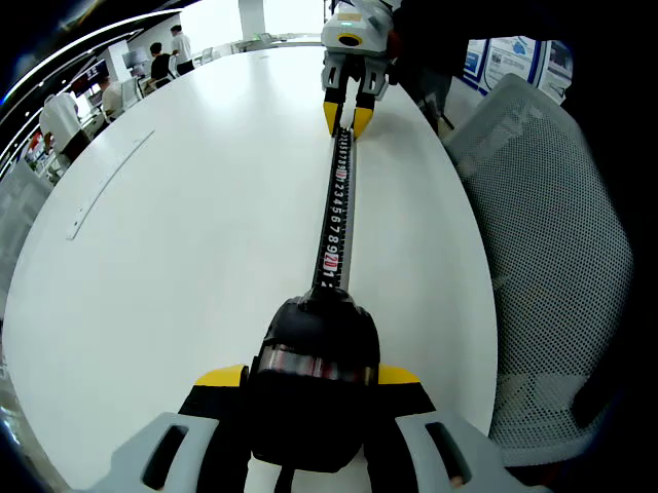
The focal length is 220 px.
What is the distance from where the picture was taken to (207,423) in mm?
47

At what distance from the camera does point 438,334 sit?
0.139m

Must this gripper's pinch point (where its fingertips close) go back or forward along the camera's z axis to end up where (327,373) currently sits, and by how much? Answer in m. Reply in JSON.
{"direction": "back", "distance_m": 0.045}

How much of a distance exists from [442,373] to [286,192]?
0.683ft

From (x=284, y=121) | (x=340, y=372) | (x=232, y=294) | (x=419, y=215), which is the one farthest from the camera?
(x=284, y=121)

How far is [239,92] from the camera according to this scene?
1.245ft

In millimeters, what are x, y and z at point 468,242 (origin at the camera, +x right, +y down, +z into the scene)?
(143, -14, 174)

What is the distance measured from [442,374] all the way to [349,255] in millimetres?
119

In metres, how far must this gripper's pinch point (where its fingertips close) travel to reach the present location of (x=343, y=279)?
0.063

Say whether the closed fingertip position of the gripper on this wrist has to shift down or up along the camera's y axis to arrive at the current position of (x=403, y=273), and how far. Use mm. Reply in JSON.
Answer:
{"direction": "up", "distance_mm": 46}

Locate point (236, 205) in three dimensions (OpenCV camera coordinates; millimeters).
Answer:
(-81, -51, 200)

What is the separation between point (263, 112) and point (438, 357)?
40.5cm

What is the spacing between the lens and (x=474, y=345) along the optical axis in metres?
0.131

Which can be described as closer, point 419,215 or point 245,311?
point 245,311

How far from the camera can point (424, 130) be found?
0.266m

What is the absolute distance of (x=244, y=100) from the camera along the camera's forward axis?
347 mm

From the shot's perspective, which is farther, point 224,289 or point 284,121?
point 284,121

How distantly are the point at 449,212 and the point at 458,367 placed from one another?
148mm

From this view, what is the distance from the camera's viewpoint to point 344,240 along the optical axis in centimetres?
17.4

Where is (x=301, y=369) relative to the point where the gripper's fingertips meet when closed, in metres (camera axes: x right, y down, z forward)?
(-0.010, -0.018, -0.043)

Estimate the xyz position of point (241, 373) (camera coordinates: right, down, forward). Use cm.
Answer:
(-3.7, 5.4, 8.8)

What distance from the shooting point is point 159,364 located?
0.425 feet

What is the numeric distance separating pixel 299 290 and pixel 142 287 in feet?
0.525

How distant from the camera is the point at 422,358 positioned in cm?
13.1

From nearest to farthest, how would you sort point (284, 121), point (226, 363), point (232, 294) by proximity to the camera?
point (226, 363) → point (232, 294) → point (284, 121)

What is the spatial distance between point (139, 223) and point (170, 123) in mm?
325

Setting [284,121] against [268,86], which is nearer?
[284,121]
